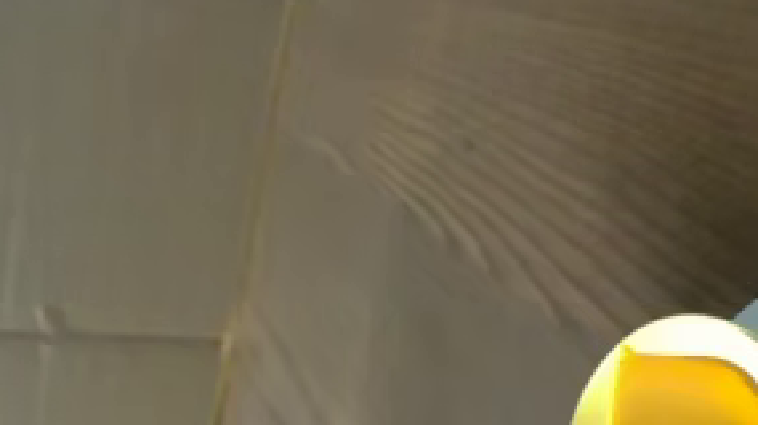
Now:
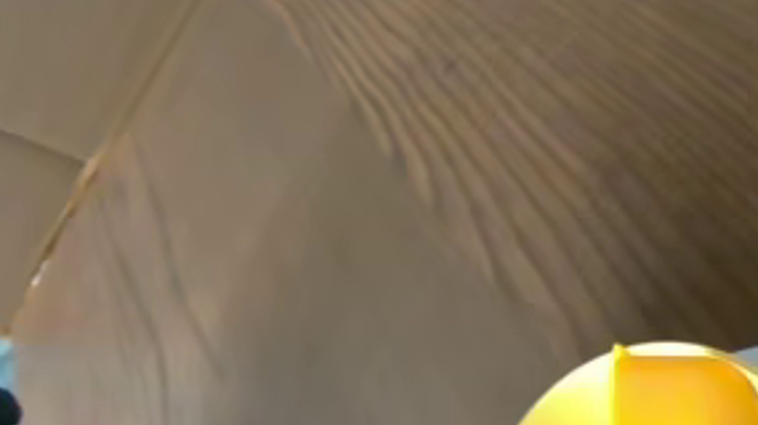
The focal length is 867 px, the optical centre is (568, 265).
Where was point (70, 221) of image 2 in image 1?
[226, 393]
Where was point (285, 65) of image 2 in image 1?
[344, 194]
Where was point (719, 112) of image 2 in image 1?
[686, 100]
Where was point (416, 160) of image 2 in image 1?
[466, 237]
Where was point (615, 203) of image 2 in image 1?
[629, 213]
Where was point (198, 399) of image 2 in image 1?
out of view
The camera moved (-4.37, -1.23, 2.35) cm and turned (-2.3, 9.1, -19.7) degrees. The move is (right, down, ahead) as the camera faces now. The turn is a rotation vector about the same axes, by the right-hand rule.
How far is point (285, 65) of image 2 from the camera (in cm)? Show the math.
Same point in image 1: (344, 194)
Lens distortion: small
Without the rotation = (344, 194) rotated by (2.3, -9.1, 19.7) degrees = (237, 55)
Parallax in x = 237 - 285 = -48 px
Pixels from centre = 237 - 568 = -331 px
Depth = (focal length * move right - pixels from centre * move ahead) / parallax = (867 * (-4.37) - (-331) * 2.35) / (-48) = (-3788.79 - (-777.85)) / (-48) = -3010.94 / (-48) = 62.7 cm
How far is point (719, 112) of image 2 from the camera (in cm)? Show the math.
Same point in image 1: (686, 100)
Lens distortion: small
Without the rotation = (686, 100) rotated by (2.3, -9.1, 19.7) degrees = (605, 93)
Parallax in x = 605 - 719 = -114 px
Pixels from centre = 605 - 568 = 37 px
Depth = (focal length * move right - pixels from centre * move ahead) / parallax = (867 * (-4.37) - 37 * 2.35) / (-114) = (-3788.79 - 86.95) / (-114) = -3875.74 / (-114) = 34.0 cm
